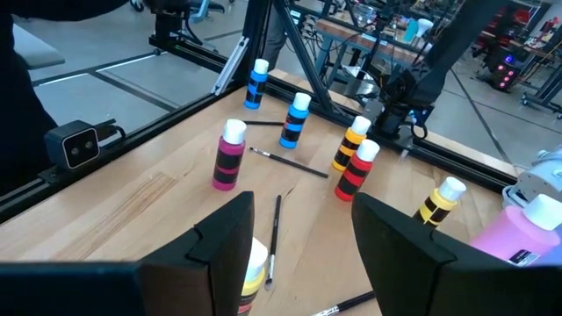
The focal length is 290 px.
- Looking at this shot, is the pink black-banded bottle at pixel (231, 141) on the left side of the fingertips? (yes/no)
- Yes
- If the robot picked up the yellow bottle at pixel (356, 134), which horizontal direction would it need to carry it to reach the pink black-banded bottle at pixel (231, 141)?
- Left
